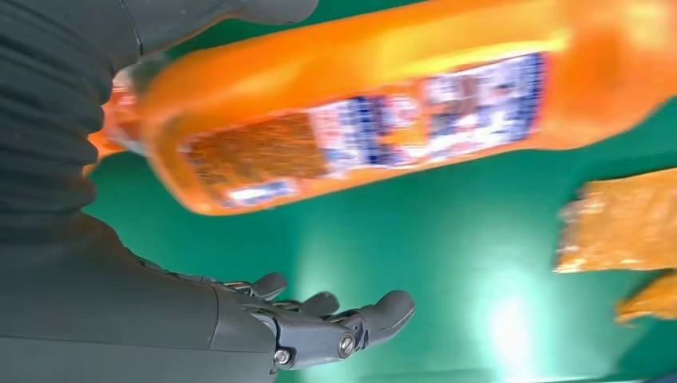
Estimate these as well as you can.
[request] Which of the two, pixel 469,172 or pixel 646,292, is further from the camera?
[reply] pixel 646,292
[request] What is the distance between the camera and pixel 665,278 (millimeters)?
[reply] approx. 344mm
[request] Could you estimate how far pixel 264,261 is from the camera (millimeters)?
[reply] approx. 292mm
